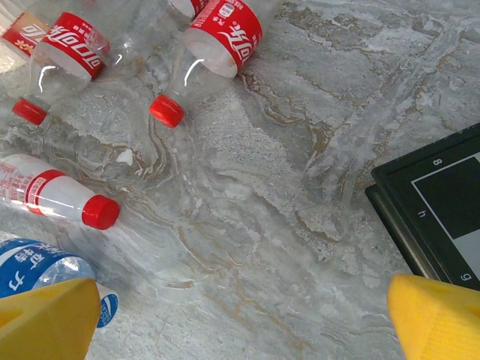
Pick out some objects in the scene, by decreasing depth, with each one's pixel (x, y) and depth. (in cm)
1. white bottle with red cap: [62, 64], 32.6 cm
2. white bottle with red cap: [28, 183], 26.8 cm
3. white bottle with red cap: [226, 34], 26.0 cm
4. blue label water bottle: [26, 265], 22.4 cm

